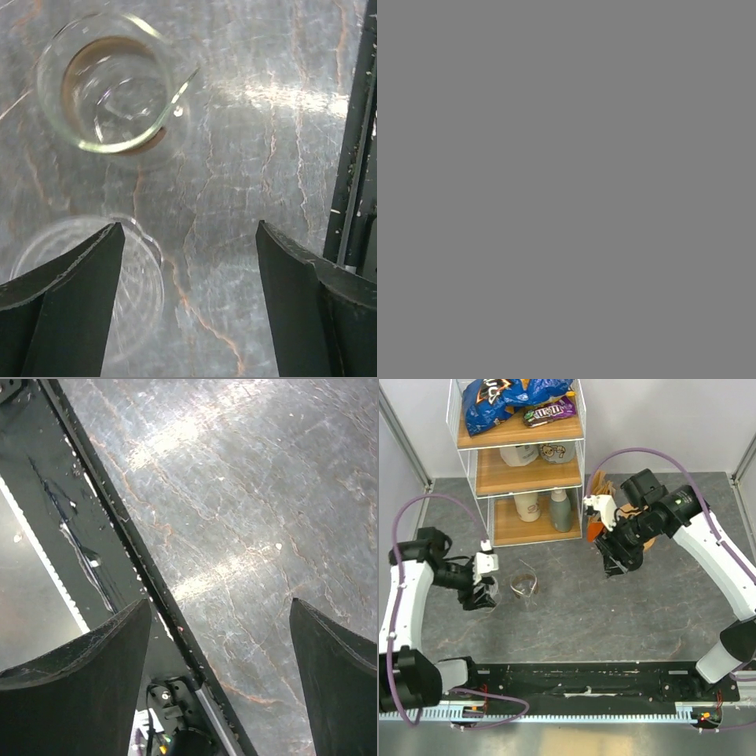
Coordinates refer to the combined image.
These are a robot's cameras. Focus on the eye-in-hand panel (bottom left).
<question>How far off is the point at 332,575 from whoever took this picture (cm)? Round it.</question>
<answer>36 cm</answer>
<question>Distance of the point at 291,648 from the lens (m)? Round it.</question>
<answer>0.40 m</answer>
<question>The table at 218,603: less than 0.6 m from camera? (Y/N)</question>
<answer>Y</answer>
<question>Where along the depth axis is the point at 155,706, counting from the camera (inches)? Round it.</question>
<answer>19 in</answer>
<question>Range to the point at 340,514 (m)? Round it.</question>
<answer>0.34 m</answer>
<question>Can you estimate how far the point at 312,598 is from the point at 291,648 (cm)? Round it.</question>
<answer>7 cm</answer>
